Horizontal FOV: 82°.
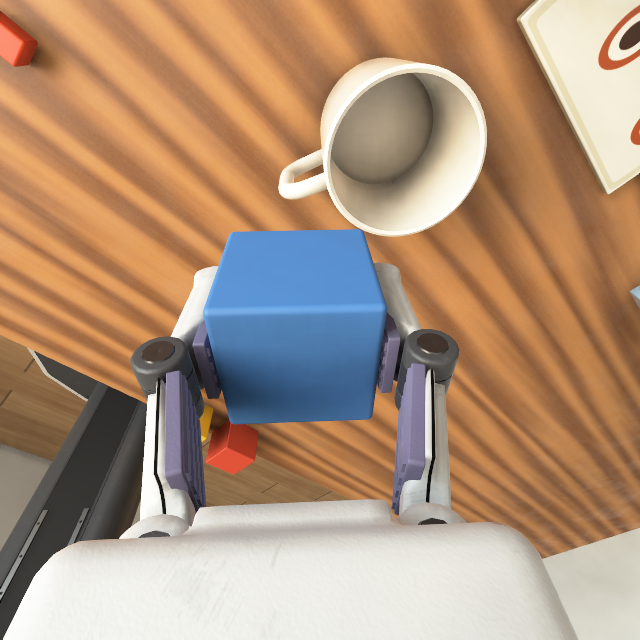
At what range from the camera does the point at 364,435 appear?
57.4 cm

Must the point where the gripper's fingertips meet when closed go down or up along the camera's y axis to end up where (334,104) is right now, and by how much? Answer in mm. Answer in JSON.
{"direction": "up", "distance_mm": 135}

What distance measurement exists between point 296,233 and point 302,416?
0.07 m

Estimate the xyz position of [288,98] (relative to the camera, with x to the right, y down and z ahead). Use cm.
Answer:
(-2.5, -17.5, 29.1)

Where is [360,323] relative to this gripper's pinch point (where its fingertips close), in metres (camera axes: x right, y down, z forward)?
(0.019, 0.004, -0.035)

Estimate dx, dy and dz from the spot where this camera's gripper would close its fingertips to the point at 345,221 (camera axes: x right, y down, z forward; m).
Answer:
(0.032, -0.092, 0.220)

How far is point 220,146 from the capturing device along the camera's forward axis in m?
0.31

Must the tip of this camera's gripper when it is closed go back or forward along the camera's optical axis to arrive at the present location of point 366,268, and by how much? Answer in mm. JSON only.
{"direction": "back", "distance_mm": 22}

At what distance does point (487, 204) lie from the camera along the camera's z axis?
351mm

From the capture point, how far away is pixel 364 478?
0.66 m

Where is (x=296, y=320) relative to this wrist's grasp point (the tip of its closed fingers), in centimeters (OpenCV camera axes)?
(0.1, 0.3, -3.6)

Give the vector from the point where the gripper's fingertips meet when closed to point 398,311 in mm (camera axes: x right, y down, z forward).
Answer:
(32, 1, -22)

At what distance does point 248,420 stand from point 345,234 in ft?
0.24

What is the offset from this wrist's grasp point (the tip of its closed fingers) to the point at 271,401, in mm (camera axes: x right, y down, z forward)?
(-8, 30, -16)

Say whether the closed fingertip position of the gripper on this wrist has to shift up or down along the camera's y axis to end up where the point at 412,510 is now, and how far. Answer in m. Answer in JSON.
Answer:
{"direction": "down", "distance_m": 0.038}

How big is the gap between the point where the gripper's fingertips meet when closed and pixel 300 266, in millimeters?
25

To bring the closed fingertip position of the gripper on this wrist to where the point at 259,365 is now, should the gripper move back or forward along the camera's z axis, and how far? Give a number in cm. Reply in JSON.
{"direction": "back", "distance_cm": 2.6}

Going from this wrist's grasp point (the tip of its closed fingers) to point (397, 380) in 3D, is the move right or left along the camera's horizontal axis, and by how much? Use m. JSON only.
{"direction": "right", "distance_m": 0.034}

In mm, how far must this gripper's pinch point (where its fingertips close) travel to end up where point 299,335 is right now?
34

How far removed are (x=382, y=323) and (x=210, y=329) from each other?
0.155ft
